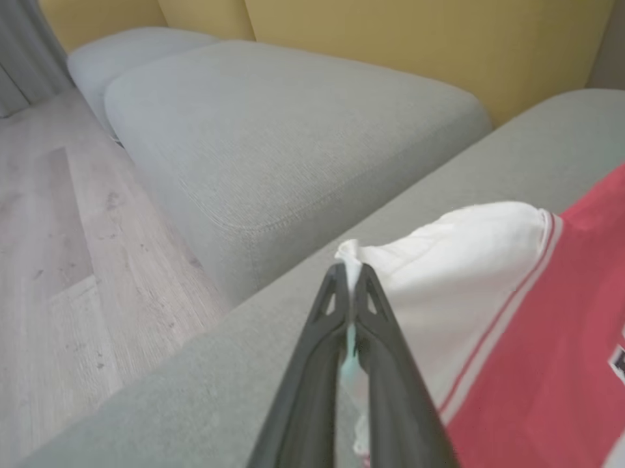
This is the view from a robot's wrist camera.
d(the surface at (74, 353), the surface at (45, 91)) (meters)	2.81
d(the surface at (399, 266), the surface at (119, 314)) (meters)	0.86
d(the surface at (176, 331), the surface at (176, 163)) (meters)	0.38
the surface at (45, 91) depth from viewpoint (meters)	2.66
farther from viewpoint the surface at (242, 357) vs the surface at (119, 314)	surface at (119, 314)
